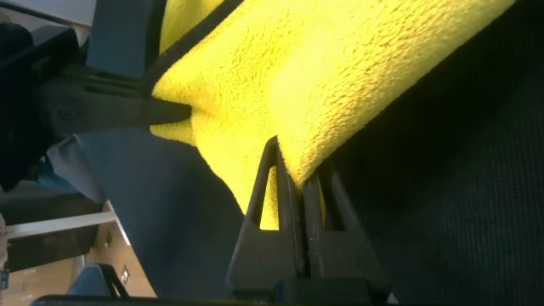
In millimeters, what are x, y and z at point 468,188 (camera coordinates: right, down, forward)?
(89, 14, 123)

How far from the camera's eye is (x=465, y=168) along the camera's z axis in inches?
4.87

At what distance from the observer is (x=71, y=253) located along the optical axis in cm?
241.3

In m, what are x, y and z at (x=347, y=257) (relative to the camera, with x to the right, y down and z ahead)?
(0.021, 0.028, 0.076)

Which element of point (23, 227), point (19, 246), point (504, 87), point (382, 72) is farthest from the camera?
point (19, 246)

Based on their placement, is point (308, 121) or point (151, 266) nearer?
point (308, 121)

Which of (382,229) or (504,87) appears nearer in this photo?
(504,87)

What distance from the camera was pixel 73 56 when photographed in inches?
6.96

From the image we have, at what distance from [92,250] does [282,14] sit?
2971mm

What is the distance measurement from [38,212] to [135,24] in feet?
7.570

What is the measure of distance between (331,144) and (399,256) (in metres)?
0.082

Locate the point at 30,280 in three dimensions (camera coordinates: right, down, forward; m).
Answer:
(-2.016, 1.050, 2.297)

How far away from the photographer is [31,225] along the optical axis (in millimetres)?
1804

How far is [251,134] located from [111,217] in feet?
7.835

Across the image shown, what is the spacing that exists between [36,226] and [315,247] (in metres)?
2.388

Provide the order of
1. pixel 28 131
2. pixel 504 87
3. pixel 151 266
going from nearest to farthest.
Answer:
pixel 504 87, pixel 28 131, pixel 151 266

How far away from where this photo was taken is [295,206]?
96 millimetres

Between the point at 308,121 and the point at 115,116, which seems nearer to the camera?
the point at 308,121

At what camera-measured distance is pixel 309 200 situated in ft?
0.311

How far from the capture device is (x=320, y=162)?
10.6 cm

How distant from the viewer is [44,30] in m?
0.171

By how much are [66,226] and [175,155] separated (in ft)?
7.220

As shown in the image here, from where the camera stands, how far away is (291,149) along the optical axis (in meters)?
0.107
